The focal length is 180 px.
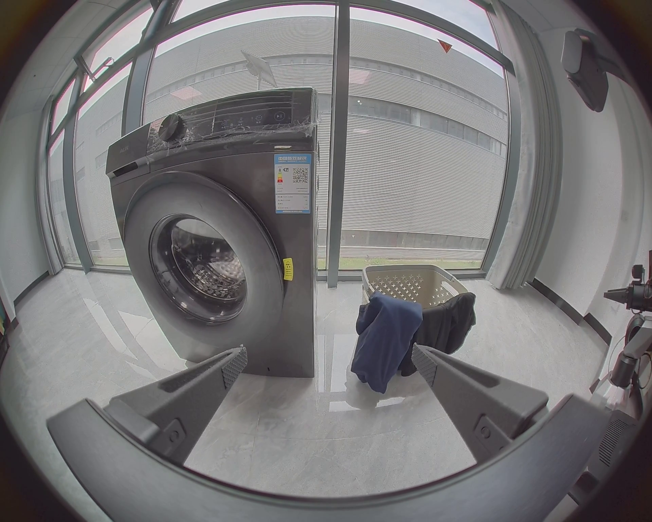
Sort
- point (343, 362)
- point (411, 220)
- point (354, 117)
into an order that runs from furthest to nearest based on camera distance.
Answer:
point (411, 220) > point (354, 117) > point (343, 362)

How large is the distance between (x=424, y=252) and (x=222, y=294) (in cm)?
135.0

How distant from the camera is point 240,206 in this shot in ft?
0.912

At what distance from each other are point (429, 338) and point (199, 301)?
75.0 cm

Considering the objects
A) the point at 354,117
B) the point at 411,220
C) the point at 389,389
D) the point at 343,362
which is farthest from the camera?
the point at 411,220

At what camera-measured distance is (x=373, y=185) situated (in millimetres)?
1042

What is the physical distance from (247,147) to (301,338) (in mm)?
476

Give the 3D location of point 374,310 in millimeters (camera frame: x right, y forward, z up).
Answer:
(144, 498, -145)

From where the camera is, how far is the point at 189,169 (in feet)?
0.906

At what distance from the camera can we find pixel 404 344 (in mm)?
450

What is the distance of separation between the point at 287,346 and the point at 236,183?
1.471 feet

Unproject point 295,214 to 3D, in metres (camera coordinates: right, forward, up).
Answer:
(-0.057, 0.327, 0.087)

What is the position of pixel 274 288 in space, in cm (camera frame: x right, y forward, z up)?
(-10.4, 35.4, -5.7)

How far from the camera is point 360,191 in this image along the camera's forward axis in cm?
105.8

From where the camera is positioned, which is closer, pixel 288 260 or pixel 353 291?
pixel 288 260

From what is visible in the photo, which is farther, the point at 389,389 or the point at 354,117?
the point at 354,117

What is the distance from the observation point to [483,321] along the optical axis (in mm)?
823

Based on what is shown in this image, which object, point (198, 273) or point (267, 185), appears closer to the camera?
point (267, 185)

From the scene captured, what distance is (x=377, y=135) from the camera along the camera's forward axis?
2.974ft

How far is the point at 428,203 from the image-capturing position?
110.2cm

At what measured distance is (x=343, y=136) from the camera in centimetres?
78.0

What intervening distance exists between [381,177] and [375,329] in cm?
93.0

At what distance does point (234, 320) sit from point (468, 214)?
163.9cm
